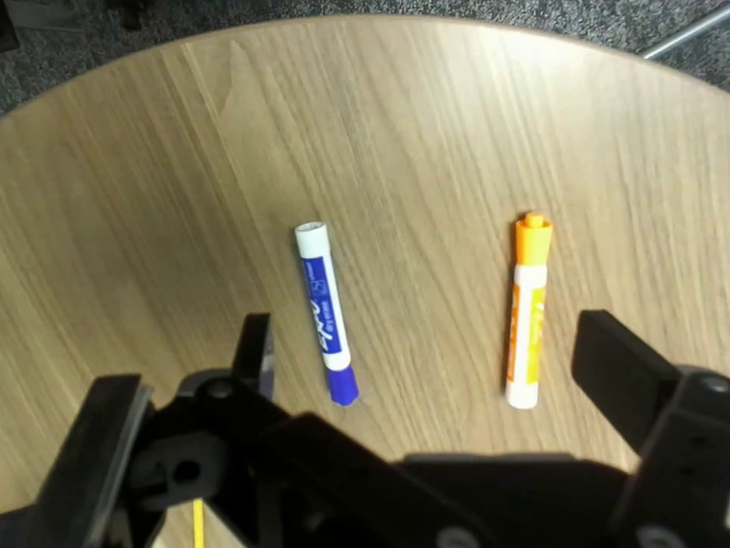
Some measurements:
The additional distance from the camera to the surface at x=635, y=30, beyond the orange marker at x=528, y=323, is 28.8 in.
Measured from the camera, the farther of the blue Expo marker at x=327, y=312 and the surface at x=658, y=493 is the blue Expo marker at x=327, y=312.
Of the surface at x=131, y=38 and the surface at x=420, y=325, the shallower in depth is the surface at x=420, y=325.
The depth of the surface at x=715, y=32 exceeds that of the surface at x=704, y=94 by 29.3 in.
